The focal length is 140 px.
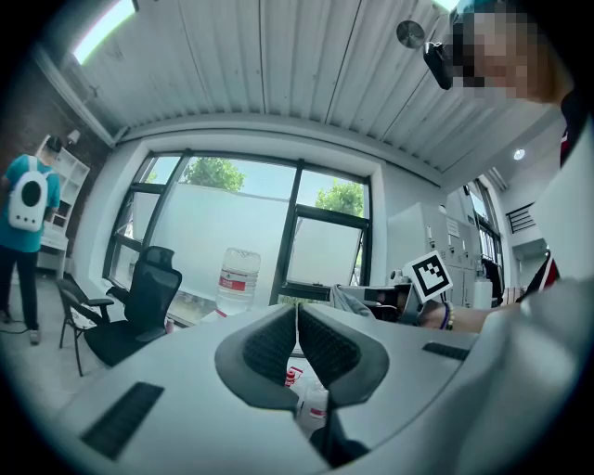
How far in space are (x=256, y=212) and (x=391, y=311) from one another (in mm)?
1617

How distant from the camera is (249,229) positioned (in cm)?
157.1

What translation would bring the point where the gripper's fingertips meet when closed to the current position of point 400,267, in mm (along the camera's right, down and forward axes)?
(866, 211, 911)

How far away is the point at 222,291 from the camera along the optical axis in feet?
2.564

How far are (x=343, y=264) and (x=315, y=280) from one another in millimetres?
401

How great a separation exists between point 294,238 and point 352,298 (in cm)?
142.1

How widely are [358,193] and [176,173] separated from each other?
8.719 ft

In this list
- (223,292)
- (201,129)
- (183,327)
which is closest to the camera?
(223,292)

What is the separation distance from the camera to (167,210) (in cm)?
152.5

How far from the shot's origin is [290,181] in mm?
1753

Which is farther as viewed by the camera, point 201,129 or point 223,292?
point 201,129

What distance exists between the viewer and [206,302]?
1383mm

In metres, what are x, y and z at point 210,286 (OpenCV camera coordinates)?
(-0.988, 0.566, 1.401)

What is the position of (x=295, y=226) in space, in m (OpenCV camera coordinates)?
(-0.018, -0.108, 1.545)

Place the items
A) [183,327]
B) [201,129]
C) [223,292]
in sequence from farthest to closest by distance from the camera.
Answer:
1. [201,129]
2. [183,327]
3. [223,292]

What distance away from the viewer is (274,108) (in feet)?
4.441

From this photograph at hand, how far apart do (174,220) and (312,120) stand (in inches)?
86.53

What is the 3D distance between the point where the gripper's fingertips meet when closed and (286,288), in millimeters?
1314

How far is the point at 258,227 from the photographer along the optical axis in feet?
5.197

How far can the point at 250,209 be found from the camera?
1623 mm

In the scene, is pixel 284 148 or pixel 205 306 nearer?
pixel 205 306

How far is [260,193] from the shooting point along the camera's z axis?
168.6 cm

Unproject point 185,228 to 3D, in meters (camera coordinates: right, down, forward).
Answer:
(-1.416, -0.100, 1.502)

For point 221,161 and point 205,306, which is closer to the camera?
point 205,306

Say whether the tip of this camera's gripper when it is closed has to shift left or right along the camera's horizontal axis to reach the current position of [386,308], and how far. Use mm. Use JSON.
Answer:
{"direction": "right", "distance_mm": 137}

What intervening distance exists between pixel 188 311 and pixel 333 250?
192.3 centimetres

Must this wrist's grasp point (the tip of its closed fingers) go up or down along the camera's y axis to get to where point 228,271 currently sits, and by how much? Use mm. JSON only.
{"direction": "down", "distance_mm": 162}
